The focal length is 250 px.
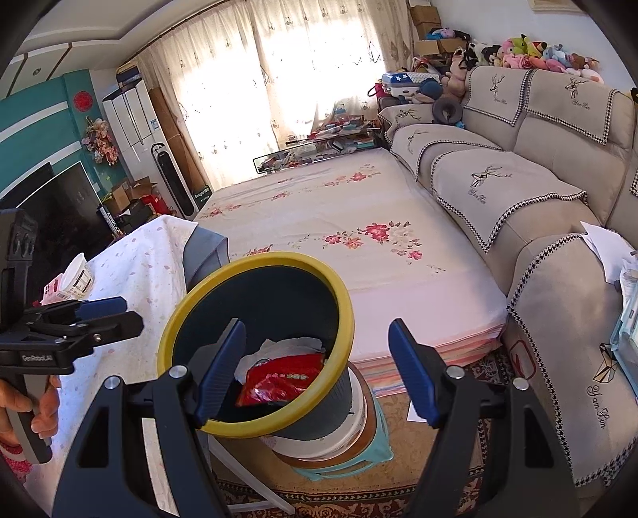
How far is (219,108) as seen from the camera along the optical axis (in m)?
2.174

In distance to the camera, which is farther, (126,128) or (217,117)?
(217,117)

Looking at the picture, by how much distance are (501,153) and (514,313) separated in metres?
0.818

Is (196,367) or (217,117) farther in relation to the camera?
(217,117)

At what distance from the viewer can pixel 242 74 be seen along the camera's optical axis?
77.14 inches

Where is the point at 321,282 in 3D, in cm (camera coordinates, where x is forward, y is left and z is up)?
(28.0, -0.6, -2.5)

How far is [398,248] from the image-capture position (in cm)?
98.6

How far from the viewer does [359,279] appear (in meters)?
0.911

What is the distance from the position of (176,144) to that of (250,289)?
9.063 ft

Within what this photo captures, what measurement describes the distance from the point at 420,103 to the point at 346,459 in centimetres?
217.1

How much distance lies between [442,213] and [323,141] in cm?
156.5

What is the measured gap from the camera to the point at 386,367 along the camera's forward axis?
671 mm

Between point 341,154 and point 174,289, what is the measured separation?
7.139ft

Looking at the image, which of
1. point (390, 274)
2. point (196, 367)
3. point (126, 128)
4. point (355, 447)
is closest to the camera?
point (196, 367)

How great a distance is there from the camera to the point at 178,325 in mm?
275

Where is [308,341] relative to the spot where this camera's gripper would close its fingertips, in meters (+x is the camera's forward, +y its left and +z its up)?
(0.272, 0.015, -0.101)

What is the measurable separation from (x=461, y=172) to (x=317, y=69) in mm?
2049

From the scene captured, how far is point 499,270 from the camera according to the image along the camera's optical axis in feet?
2.107

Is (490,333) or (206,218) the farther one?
(206,218)

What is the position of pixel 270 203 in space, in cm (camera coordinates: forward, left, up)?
(172.0, 33.1, 41.7)

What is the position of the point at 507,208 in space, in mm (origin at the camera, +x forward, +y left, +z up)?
(577, -595, 161)

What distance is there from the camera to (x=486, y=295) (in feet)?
2.223

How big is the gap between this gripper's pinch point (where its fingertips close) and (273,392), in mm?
176

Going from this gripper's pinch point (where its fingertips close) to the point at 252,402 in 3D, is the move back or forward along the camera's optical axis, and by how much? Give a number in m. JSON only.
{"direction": "forward", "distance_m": 0.119}

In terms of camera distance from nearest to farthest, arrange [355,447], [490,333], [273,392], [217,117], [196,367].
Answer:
[196,367]
[273,392]
[355,447]
[490,333]
[217,117]

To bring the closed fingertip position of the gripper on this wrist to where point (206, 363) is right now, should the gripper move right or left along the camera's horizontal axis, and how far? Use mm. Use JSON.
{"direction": "left", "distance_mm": 42}

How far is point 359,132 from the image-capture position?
2.106 m
